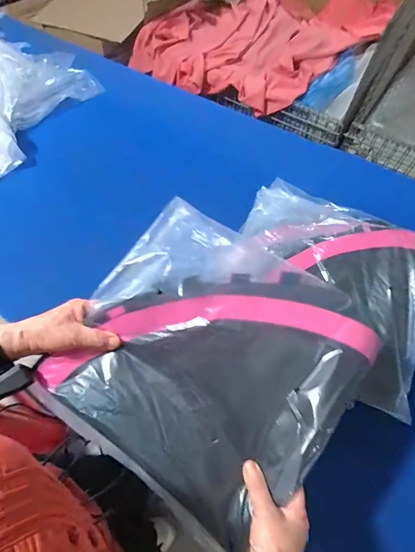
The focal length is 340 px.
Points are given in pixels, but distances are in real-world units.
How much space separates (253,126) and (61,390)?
1.163m

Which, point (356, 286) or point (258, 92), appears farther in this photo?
point (258, 92)

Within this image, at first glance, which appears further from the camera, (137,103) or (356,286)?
(137,103)

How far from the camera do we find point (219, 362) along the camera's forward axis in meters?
0.483

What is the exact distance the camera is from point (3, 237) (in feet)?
4.040

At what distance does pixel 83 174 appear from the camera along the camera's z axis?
124.1 cm

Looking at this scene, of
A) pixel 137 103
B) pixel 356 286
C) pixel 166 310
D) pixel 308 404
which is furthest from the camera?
pixel 137 103

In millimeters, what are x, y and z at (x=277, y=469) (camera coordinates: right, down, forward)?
(90, 250, 457)

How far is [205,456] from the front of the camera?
18.79 inches

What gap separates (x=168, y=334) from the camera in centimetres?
48.4

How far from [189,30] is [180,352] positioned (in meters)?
2.044

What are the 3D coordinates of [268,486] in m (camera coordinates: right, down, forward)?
(0.078, 0.271, 0.456)

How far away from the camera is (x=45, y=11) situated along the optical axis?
196.9cm

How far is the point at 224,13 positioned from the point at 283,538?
7.755ft

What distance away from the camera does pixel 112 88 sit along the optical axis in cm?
134.7

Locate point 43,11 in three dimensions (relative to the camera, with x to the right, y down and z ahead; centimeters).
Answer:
(-99.5, -160.4, 195.1)

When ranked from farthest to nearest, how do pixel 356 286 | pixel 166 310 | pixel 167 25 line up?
1. pixel 167 25
2. pixel 356 286
3. pixel 166 310

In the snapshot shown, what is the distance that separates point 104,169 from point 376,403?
1.144 meters

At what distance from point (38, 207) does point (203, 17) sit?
150.9 centimetres

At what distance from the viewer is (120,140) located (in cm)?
129.9

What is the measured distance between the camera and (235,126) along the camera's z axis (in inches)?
48.83

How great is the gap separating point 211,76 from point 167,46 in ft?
1.158

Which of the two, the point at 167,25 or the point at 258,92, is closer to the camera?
the point at 258,92
